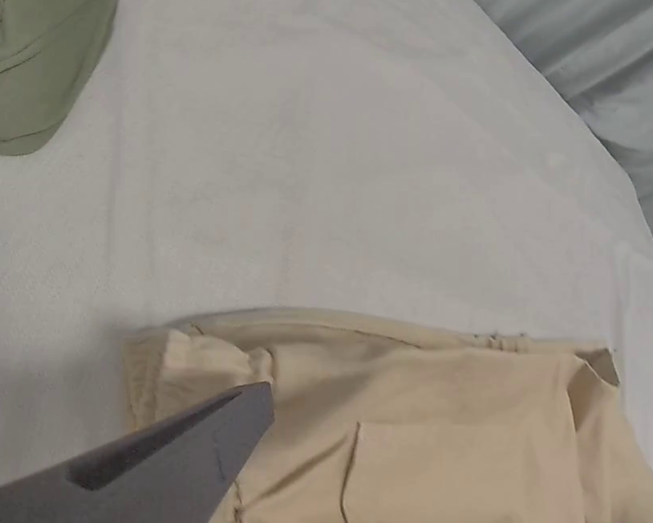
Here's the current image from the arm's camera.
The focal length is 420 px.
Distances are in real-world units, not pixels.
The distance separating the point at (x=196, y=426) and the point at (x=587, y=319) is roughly 492 millimeters.
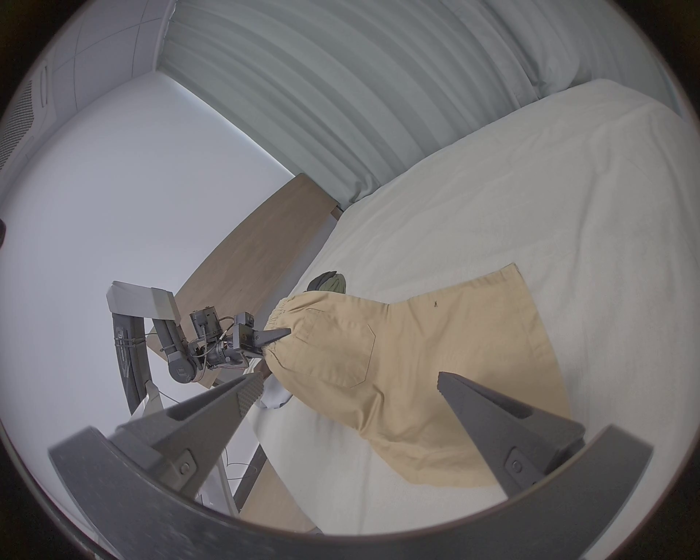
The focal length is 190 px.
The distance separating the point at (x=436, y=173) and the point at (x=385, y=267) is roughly 520 millimeters.
